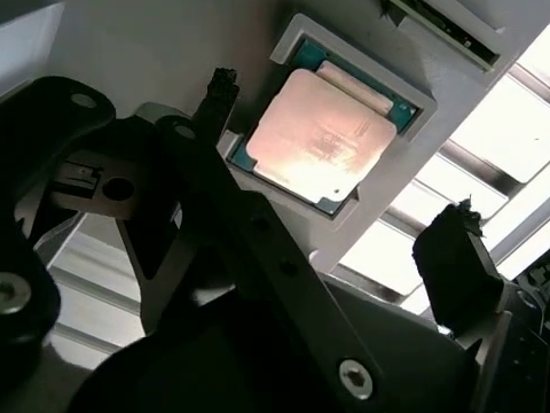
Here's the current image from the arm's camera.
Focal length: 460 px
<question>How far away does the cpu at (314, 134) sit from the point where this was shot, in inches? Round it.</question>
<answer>6 in.</answer>
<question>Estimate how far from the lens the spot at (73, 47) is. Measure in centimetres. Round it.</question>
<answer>16 cm.</answer>
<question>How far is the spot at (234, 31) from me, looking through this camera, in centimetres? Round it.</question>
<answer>15 cm.</answer>
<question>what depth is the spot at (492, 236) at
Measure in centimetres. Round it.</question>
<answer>20 cm.</answer>
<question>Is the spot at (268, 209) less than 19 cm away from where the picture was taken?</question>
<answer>Yep.</answer>
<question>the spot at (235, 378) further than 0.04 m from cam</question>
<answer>Yep.</answer>
